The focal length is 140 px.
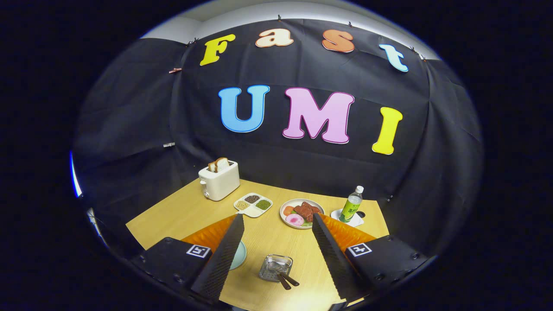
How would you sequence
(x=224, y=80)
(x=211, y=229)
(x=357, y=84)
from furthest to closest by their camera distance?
(x=224, y=80) → (x=357, y=84) → (x=211, y=229)

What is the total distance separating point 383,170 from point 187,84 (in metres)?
1.502

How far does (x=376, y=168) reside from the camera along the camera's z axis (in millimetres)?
665

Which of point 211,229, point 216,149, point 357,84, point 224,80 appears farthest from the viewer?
point 216,149

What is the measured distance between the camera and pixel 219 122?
80.4cm

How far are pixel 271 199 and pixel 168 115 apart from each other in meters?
1.074

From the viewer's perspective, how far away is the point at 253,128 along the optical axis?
760 millimetres

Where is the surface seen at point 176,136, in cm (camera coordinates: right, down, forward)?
(-83.2, -22.6, 90.2)

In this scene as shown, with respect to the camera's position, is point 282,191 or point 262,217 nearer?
point 262,217

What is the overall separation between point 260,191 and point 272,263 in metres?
0.517

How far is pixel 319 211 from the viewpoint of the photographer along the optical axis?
583 millimetres

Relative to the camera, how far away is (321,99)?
0.606 meters

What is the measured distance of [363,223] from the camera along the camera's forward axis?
1.608ft

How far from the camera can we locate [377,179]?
68.5 centimetres

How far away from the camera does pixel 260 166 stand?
85.5 cm

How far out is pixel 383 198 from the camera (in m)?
0.718

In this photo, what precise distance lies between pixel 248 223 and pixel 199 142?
2.483 feet

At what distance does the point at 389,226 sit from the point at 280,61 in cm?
132.4

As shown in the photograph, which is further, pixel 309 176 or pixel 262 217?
pixel 309 176

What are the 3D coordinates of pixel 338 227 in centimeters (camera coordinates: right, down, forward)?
(5.2, 6.7, 10.4)

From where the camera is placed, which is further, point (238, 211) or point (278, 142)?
point (278, 142)

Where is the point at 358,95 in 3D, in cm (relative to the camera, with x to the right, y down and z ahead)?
(38.5, -36.7, 54.1)

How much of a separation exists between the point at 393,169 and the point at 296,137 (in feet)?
2.044
